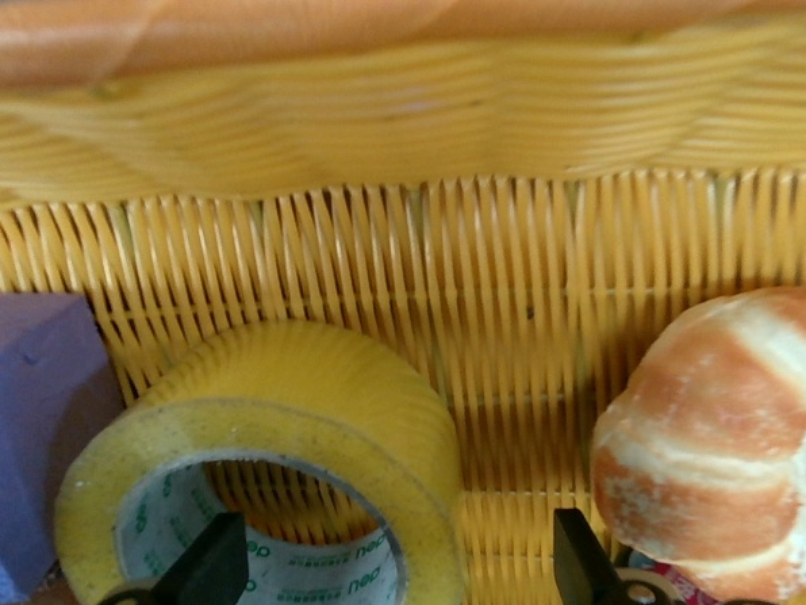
Would a 2 inches advance of the TCP along its approach vector fall short of the translucent yellowish tape roll? True or false?
=> false
the move, not forward, that aims the claw at the glazed-looking tan croissant?
=> The planar move that aligns the end effector with the glazed-looking tan croissant is 3.3 inches right and 1.6 inches up.
Compute the displacement from the fingertips to the matt purple cube in the end-effector frame.
=> In the tool frame, the matt purple cube is offset from the fingertips by 3.9 inches left, 1.6 inches up and 0.6 inches back.
Is the translucent yellowish tape roll right of the gripper or left of it?
=> To line up with the translucent yellowish tape roll, the gripper must shift left.
